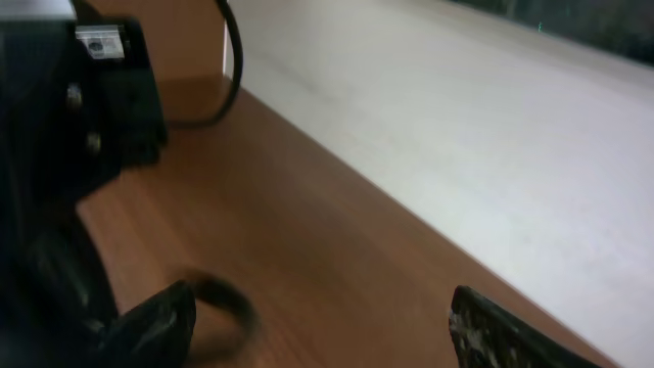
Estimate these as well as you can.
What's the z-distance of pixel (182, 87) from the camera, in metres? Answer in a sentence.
Pixel (182, 87) appears at a camera distance of 0.960 m.
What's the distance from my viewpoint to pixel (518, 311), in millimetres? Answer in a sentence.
From the viewpoint of this photo, pixel (518, 311) is 571 mm away.
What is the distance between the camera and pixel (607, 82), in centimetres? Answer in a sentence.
In camera coordinates, pixel (607, 82) has a depth of 44.0 cm.
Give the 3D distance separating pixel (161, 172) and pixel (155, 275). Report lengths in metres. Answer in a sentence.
Measured point to point, pixel (161, 172) and pixel (155, 275) are 0.247 m apart.
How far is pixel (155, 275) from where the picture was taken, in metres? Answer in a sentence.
Pixel (155, 275) lies at roughly 0.480 m from the camera.
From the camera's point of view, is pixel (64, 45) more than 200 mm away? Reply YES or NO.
NO
